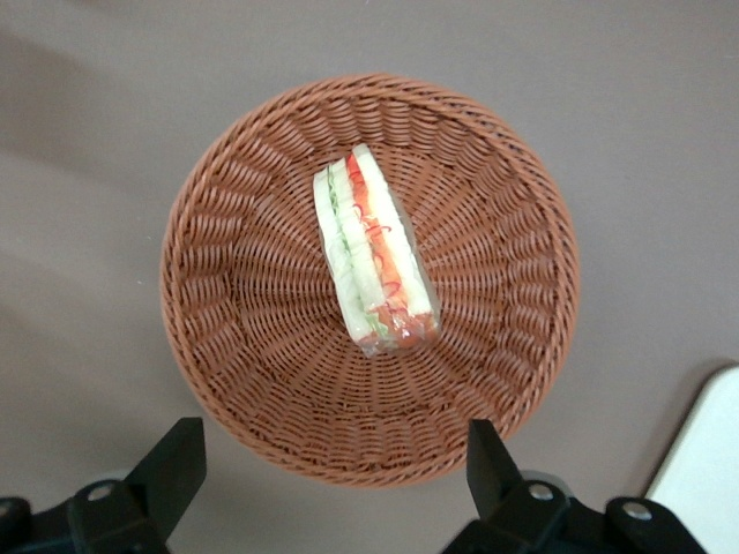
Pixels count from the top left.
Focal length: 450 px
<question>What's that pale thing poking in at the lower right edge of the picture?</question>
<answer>A white object with a rounded corner</answer>
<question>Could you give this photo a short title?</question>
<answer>Robot's View of a Packed Lunch</answer>
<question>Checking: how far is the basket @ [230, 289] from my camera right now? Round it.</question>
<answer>36 centimetres</answer>
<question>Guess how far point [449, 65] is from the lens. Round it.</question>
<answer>34 centimetres</answer>
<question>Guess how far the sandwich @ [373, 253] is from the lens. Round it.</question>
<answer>25 centimetres</answer>
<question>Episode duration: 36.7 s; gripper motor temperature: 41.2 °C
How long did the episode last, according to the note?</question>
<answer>The episode lasted 36.7 s.</answer>
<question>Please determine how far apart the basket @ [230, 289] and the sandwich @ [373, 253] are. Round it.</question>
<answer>16 centimetres</answer>
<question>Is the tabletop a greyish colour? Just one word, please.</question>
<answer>Yes</answer>
